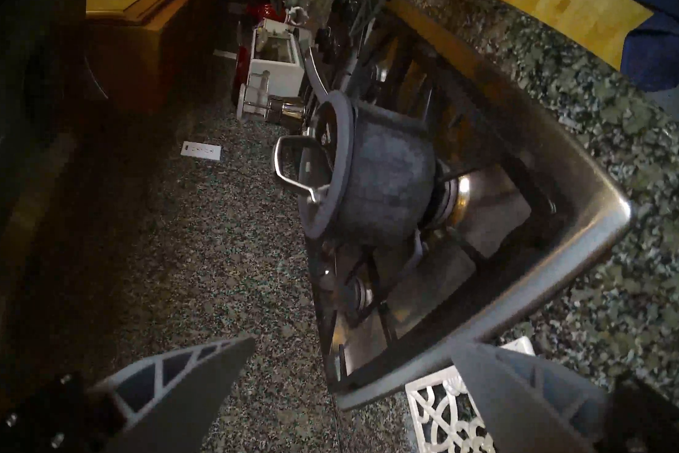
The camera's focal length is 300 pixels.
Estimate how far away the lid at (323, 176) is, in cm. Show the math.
Actual size ≈ 14.6 cm
Edges: (313, 239), (337, 90)
Apparent size = √((337 − 313)² + (239 − 90)²) = 151 px
Distance from the camera = focal length × actual size ÷ apparent size = 300 × 14.6 ÷ 151 = 29.0 cm
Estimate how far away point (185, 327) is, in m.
0.556
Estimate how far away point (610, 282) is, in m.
0.170
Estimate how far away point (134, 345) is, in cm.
50.0
